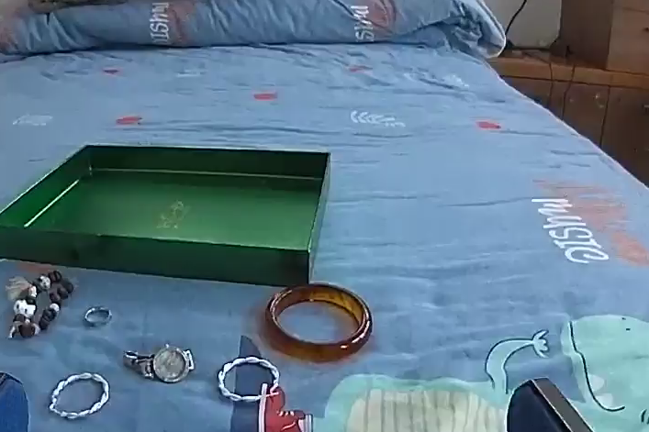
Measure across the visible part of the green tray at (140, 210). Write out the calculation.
Actual size ≈ 31.0 cm
Edges: (8, 205), (319, 220)
Size in the image = √((319 − 8)² + (220 − 205)²) = 311 px
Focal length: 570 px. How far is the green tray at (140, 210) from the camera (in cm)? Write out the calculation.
Depth = focal length × actual size / size in the image = 570 × 31.0 / 311 = 56.8 cm
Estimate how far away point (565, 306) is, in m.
0.398
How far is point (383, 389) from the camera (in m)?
0.339
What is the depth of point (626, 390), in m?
0.313
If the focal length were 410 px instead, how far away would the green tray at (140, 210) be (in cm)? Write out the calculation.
Depth = focal length × actual size / size in the image = 410 × 31.0 / 311 = 40.9 cm
